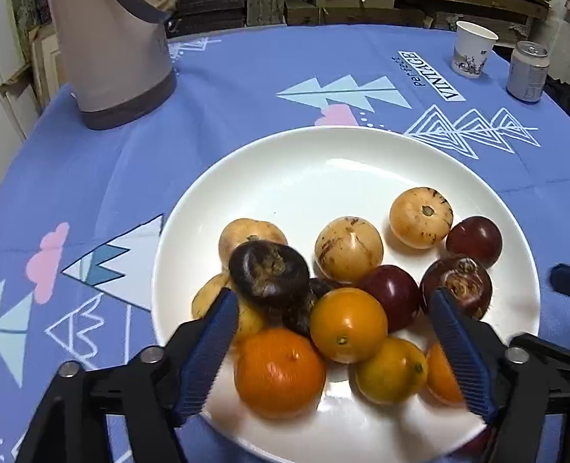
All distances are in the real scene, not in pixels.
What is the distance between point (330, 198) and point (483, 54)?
1.247 ft

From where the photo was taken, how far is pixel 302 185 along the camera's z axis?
0.256m

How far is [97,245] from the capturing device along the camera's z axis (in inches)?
9.73

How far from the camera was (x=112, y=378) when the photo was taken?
72 mm

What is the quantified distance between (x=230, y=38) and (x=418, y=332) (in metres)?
0.557

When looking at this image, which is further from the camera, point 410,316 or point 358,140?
point 358,140

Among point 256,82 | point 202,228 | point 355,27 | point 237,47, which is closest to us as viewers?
point 202,228

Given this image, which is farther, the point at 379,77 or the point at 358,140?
the point at 379,77

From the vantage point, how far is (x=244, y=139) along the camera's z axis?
0.317 m

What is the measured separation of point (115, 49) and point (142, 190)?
0.606ft

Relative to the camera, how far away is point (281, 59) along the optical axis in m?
0.433

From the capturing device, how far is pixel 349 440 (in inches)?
5.59

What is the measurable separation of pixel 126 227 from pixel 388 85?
363 millimetres

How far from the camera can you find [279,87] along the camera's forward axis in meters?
0.379

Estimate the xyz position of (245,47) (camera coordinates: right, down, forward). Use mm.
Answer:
(-78, -307, 466)

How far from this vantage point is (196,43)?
19.27 inches

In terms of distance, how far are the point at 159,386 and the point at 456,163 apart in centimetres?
25.3

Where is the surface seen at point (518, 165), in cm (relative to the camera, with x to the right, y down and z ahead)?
(25.7, -7.2, 27.5)

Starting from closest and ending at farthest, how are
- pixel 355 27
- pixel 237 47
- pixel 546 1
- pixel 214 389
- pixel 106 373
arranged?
pixel 106 373 → pixel 214 389 → pixel 237 47 → pixel 355 27 → pixel 546 1

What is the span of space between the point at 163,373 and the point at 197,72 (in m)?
0.456

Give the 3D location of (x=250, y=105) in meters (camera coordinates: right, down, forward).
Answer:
(-0.045, -0.149, 0.356)

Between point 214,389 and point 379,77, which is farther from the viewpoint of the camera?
point 379,77

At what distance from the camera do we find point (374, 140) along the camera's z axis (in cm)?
25.5
